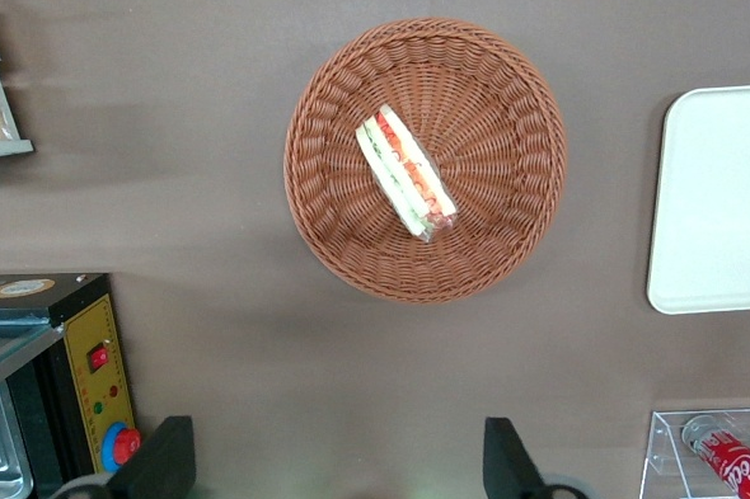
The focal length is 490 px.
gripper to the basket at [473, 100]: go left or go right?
right

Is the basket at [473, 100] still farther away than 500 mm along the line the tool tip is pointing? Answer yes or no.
no

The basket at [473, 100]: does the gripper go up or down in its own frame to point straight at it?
up

